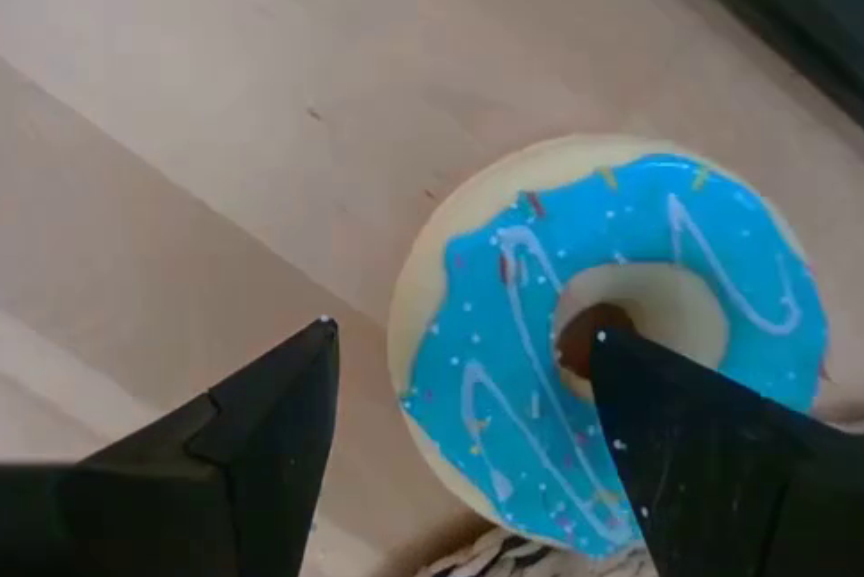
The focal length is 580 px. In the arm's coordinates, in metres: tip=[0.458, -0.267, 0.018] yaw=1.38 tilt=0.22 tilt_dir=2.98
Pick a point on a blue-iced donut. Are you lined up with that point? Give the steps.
Blue-iced donut: pixel (513, 324)
Spot straight below the gripper: (474, 356)
Gap right in the image ≈ 0.007 m
Gap up in the image ≈ 0.007 m
Image right, in the arm's axes = (cos(yaw), sin(yaw)) = (cos(1.38), sin(1.38)) = (0.190, 0.982)
Image up, in the arm's axes = (-sin(yaw), cos(yaw)) = (-0.982, 0.190)
Move = gap right * image right + gap up * image up = 0.007 * (0.190, 0.982) + 0.007 * (-0.982, 0.190) = (-0.006, 0.008) m
Target = tip + move = (0.458, -0.267) + (-0.006, 0.008) = (0.452, -0.259) m
Length of the move = sqrt((-0.006)^2 + 0.008^2) = 0.010 m
Lined up (within 0.02 m)? 0.010 < 0.02, so yes
